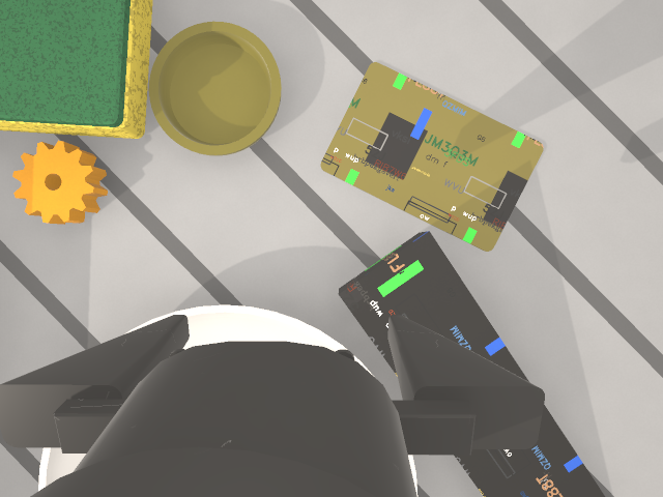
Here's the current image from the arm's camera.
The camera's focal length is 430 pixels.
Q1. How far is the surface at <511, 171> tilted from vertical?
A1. 90 deg

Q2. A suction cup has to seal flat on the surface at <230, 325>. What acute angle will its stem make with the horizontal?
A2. 59 deg

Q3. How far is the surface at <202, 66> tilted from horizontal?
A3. 0 deg

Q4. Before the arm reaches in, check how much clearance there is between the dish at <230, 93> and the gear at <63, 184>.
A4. 0.03 metres

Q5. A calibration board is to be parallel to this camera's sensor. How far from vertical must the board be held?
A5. 88 deg

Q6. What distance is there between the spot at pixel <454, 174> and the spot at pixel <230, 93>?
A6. 0.11 metres

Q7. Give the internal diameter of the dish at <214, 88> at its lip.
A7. 0.05 metres

